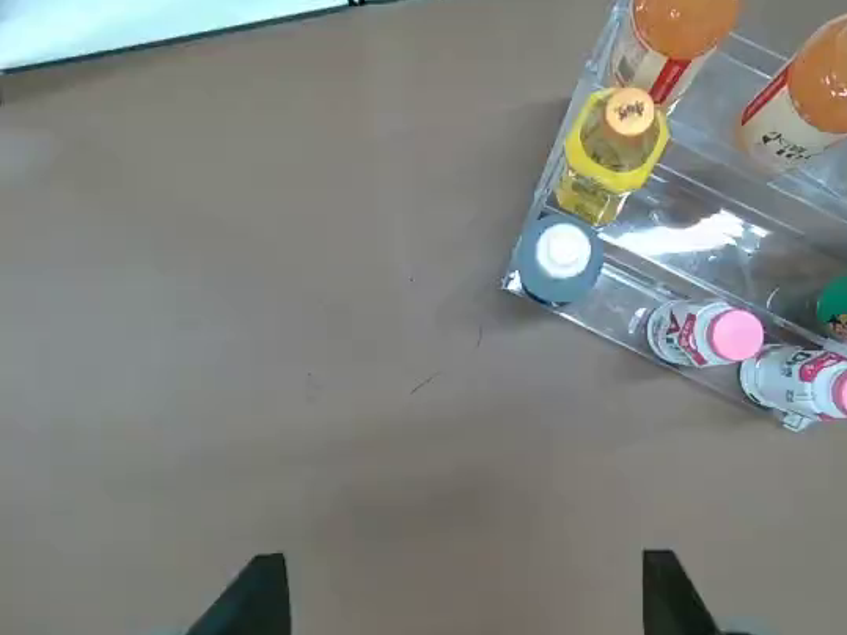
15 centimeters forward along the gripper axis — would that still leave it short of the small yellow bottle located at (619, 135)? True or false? True.
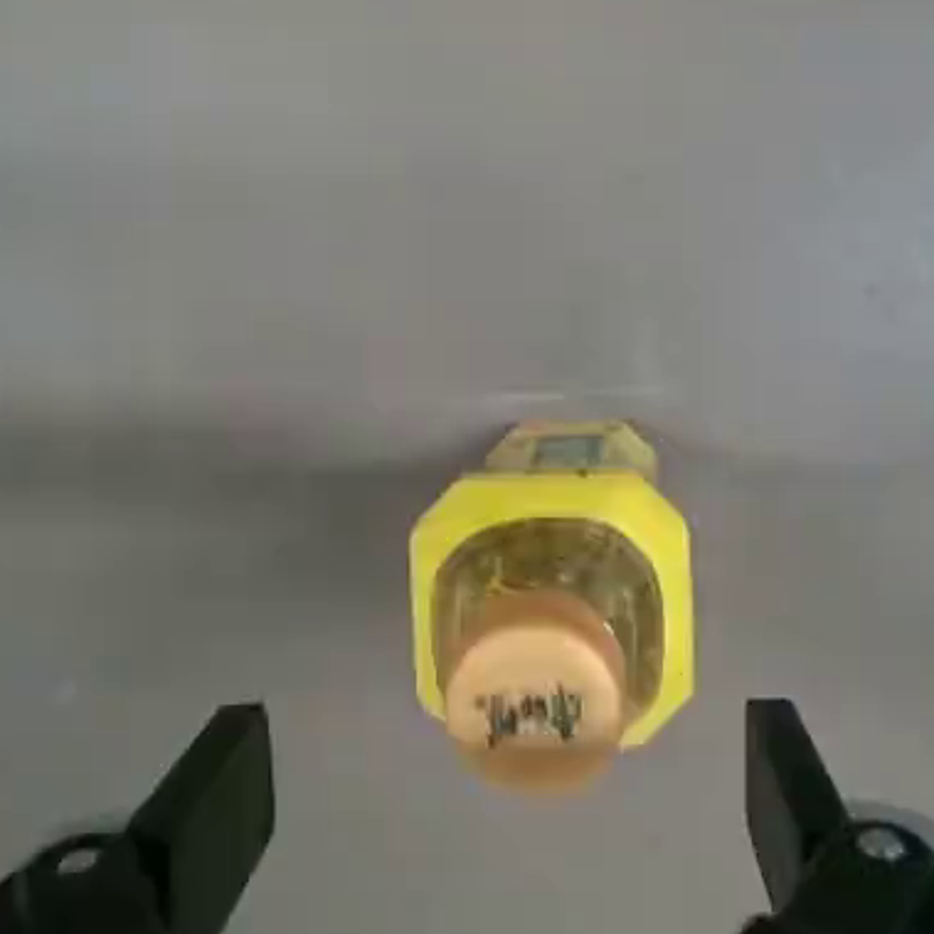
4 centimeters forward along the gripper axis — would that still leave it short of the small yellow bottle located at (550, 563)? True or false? False.
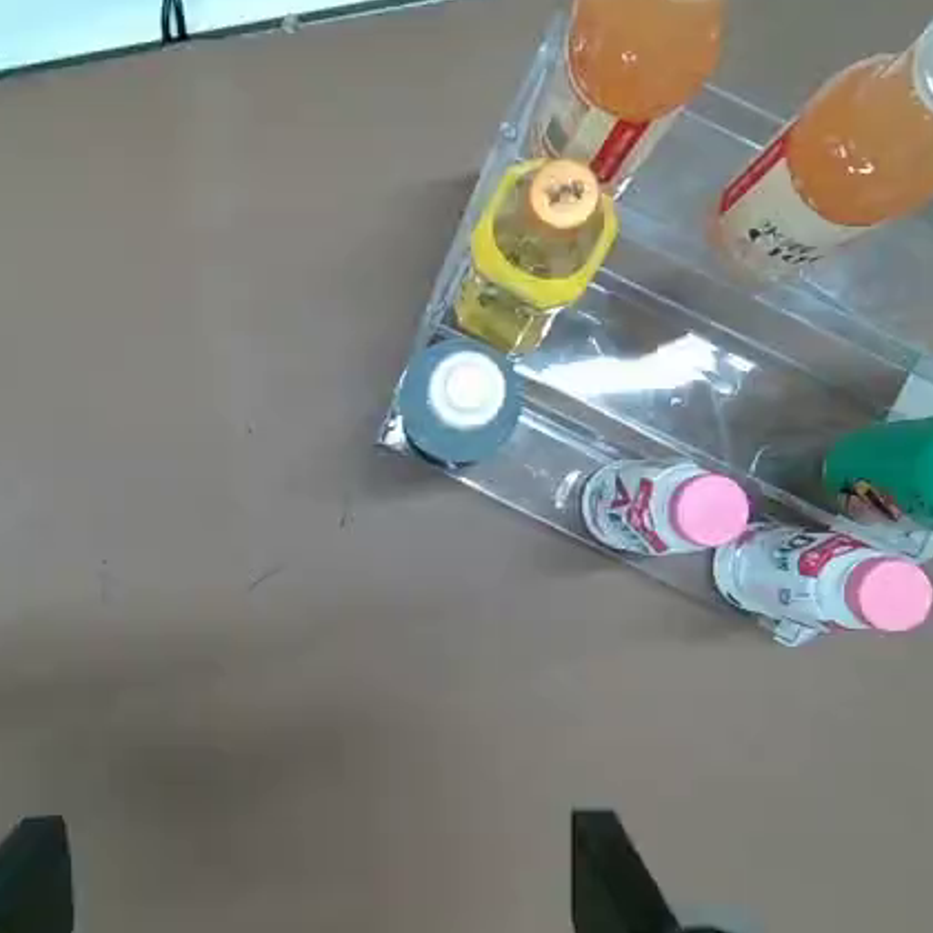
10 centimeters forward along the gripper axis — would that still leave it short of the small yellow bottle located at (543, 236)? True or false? True.
